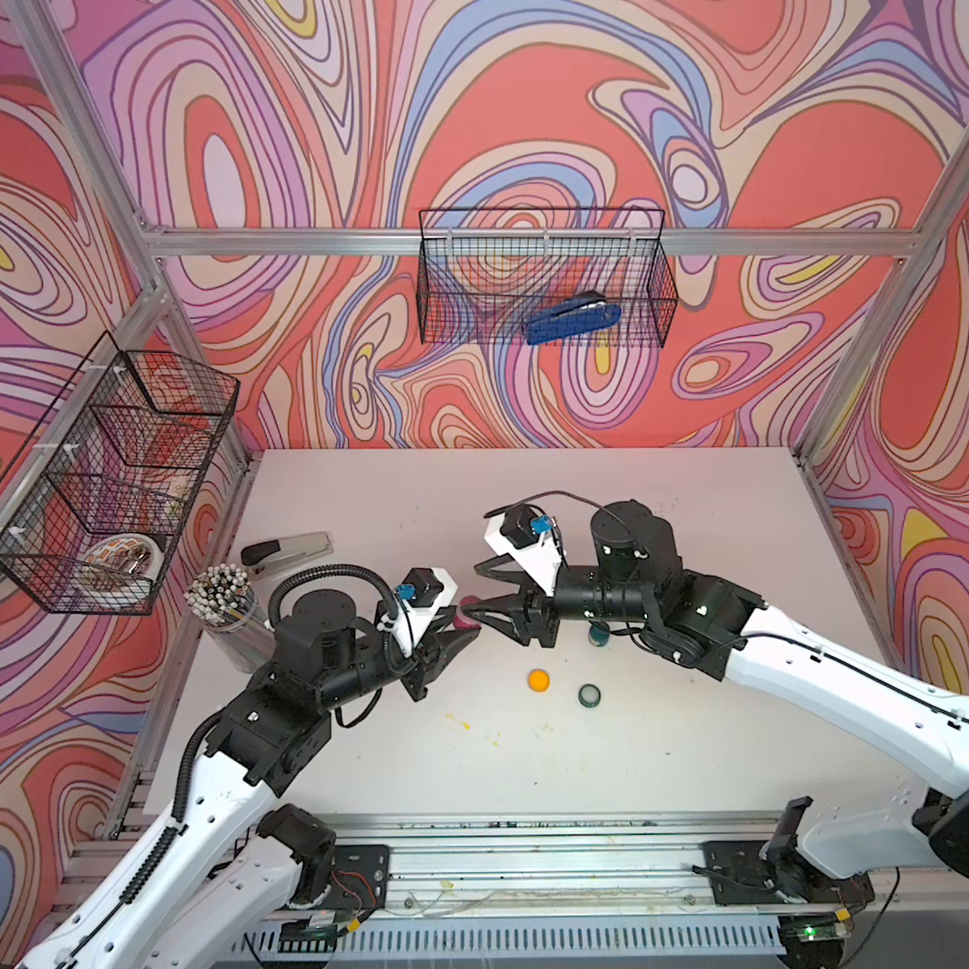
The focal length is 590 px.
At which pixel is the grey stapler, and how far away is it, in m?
(301, 545), 1.058 m
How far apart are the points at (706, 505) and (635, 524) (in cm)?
67.4
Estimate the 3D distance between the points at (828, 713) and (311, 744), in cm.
42.2
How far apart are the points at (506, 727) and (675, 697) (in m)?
0.262
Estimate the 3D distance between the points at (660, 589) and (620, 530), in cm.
6.5
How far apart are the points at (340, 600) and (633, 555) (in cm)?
27.4
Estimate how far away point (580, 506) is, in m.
0.492
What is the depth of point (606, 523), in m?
0.541
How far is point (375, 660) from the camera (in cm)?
59.8
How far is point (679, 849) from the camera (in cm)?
78.3
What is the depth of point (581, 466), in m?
1.247
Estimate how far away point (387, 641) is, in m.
0.596
